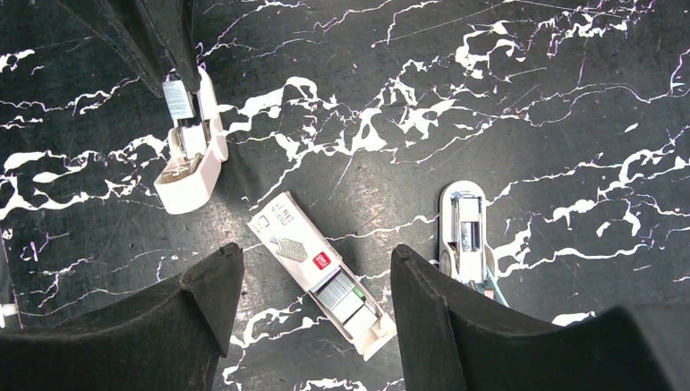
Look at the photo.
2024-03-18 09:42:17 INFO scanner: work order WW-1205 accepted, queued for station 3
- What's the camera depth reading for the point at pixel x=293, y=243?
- I'd estimate 224 millimeters.
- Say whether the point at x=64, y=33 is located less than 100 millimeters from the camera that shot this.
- No.
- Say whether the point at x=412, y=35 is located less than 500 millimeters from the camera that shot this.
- Yes.
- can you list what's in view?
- gripper fingers, small pale objects, a little box, marbled surface
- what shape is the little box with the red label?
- a long rectangle
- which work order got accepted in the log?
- WW-1205
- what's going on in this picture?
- black gripper fingers are over a dark marbled surface with a few small pale objects on it, and another dark gripper reaches in at the top left.
